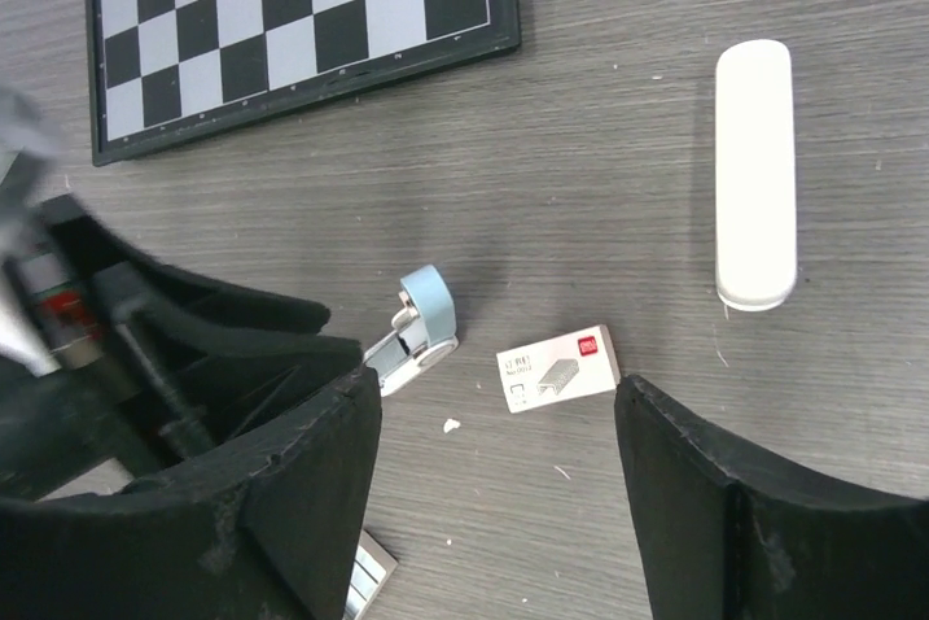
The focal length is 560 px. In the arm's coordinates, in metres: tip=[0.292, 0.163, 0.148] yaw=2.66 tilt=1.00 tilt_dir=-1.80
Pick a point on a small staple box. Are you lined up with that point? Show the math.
Small staple box: pixel (557, 370)
Going straight down, the gripper lands at: (594, 376)
Offset right in the picture ≈ -0.017 m
Offset up in the picture ≈ 0.002 m
Picture right, in the arm's axes = (cos(yaw), sin(yaw)) = (cos(2.66), sin(2.66)) = (-0.886, 0.463)
Picture up, in the arm's axes = (-sin(yaw), cos(yaw)) = (-0.463, -0.886)
Move = offset right × picture right + offset up × picture up = -0.017 × (-0.886, 0.463) + 0.002 × (-0.463, -0.886) = (0.014, -0.010) m
New position = tip + move = (0.292, 0.163) + (0.014, -0.010) = (0.306, 0.153) m
Length of the move = √(0.014² + (-0.010)²) = 0.017 m
Lined up (within 0.02 m)? 0.017 < 0.02, so yes
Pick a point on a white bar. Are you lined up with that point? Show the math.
White bar: pixel (757, 175)
Going straight down, the gripper lands at: (594, 376)
Offset right in the picture ≈ 0.070 m
Offset up in the picture ≈ 0.075 m
Picture right, in the arm's axes = (cos(yaw), sin(yaw)) = (cos(2.66), sin(2.66)) = (-0.886, 0.463)
Picture up, in the arm's axes = (-sin(yaw), cos(yaw)) = (-0.463, -0.886)
Move = offset right × picture right + offset up × picture up = 0.070 × (-0.886, 0.463) + 0.075 × (-0.463, -0.886) = (-0.097, -0.034) m
New position = tip + move = (0.292, 0.163) + (-0.097, -0.034) = (0.195, 0.129) m
Length of the move = √((-0.097)² + (-0.034)²) = 0.103 m
Lined up (within 0.02 m)? 0.103 ≥ 0.02, so no
